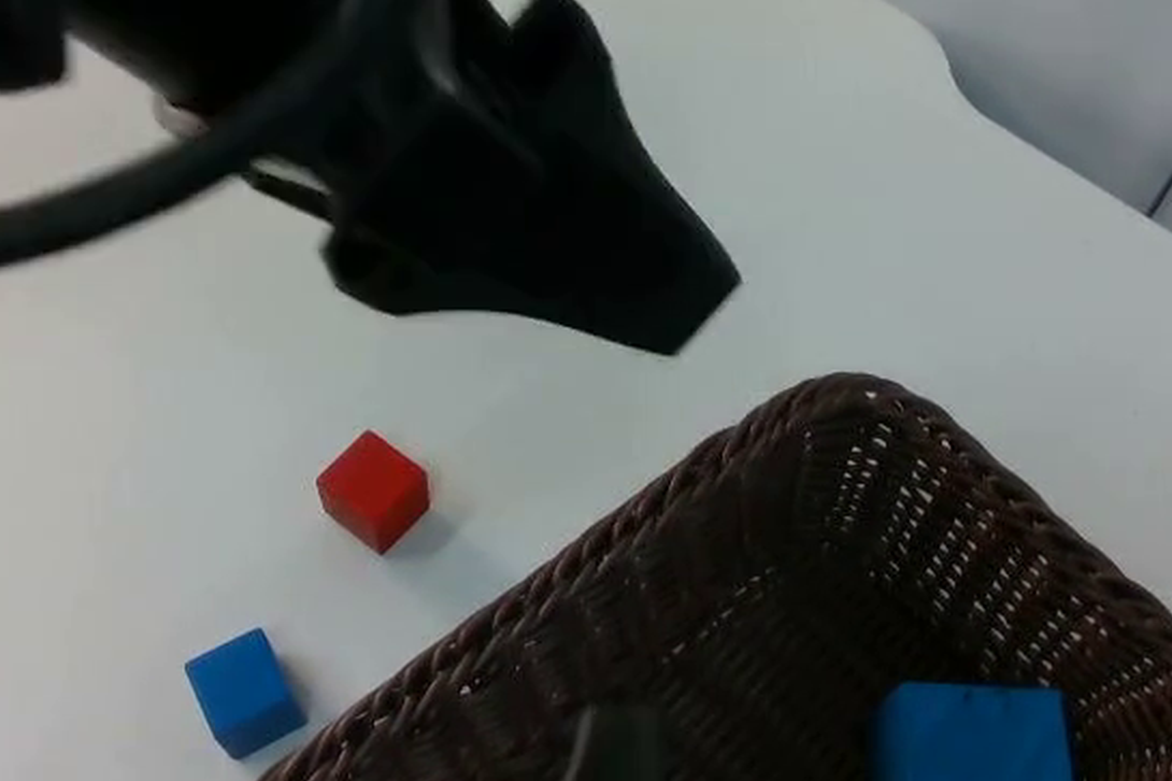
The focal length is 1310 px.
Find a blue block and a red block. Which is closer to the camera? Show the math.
Blue block: pixel (973, 760), depth ≈ 39.6 cm
Red block: pixel (375, 491), depth ≈ 48.2 cm
Comparison: 39.6 < 48.2
Closer: blue block
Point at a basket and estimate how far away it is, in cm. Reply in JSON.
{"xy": [839, 554], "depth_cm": 49.0}
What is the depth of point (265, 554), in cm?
49.9
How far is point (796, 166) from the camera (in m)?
0.602
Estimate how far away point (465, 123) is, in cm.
19.0
